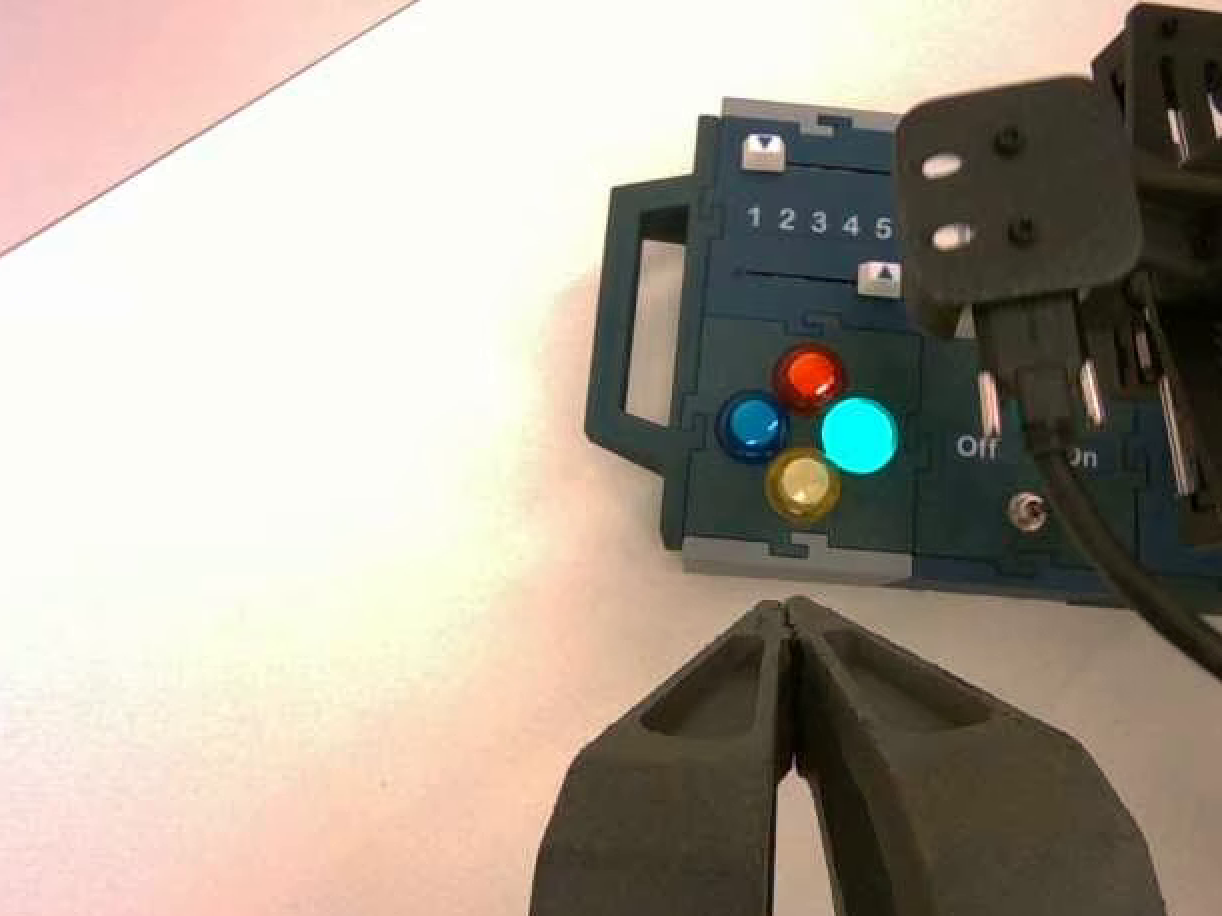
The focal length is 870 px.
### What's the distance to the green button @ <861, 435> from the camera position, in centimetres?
The depth is 37.9 centimetres.

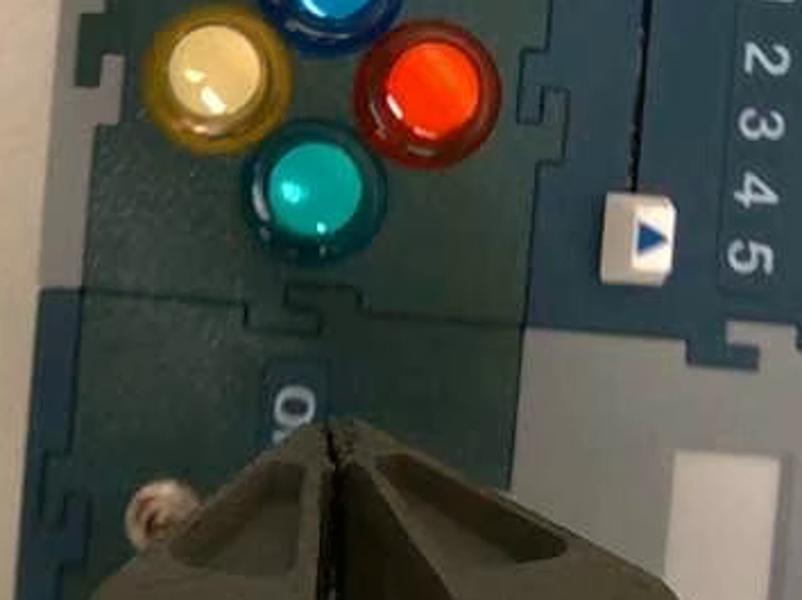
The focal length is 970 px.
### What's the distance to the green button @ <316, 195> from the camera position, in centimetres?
The depth is 20.8 centimetres.

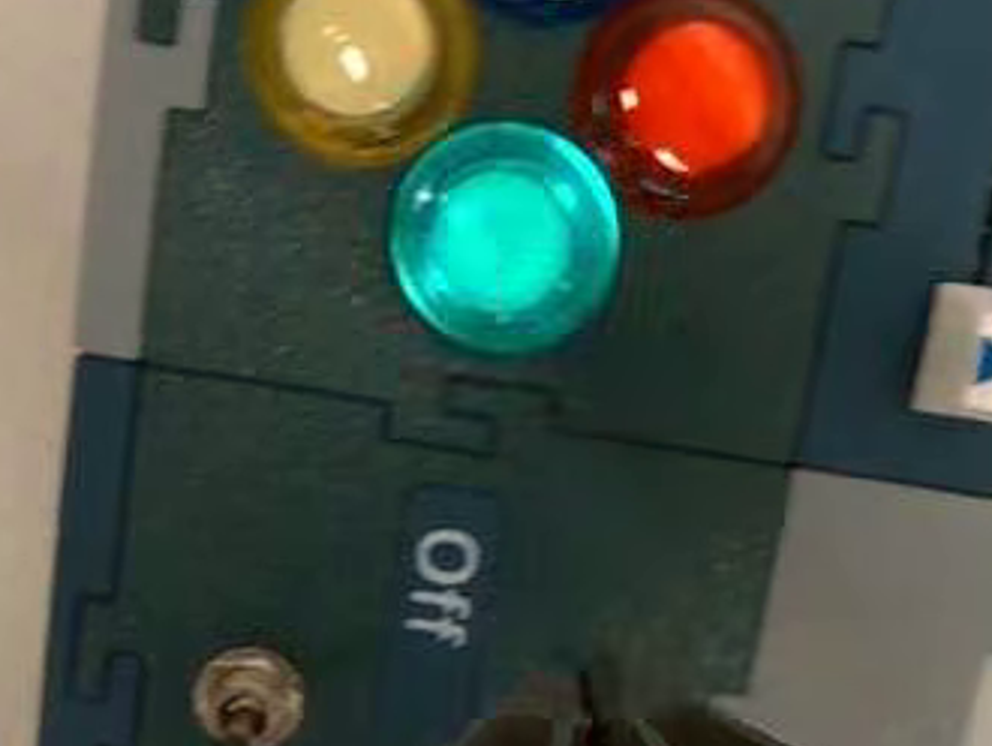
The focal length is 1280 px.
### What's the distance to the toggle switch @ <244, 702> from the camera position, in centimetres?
The depth is 20.0 centimetres.

